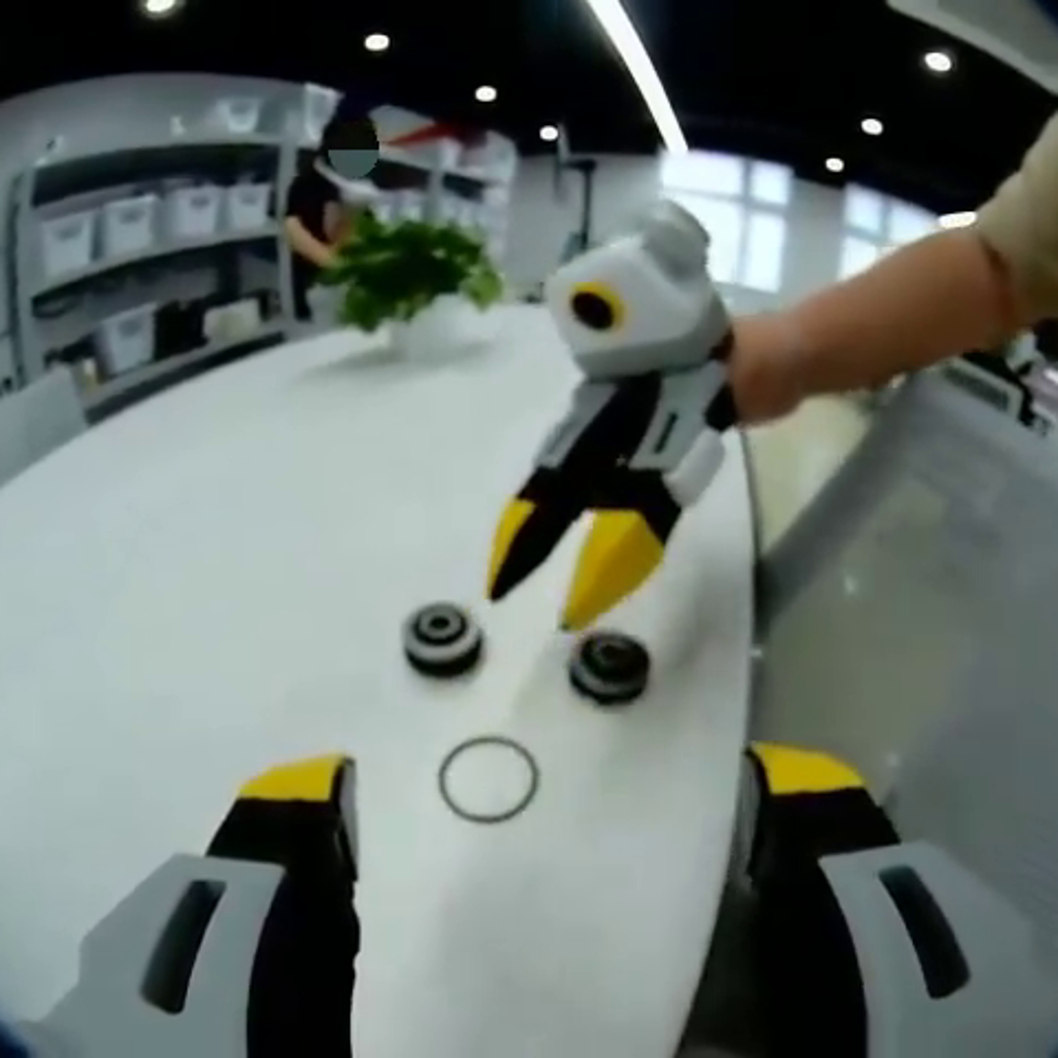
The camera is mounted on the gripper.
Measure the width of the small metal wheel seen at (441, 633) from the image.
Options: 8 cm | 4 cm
4 cm
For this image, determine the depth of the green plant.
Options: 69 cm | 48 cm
69 cm
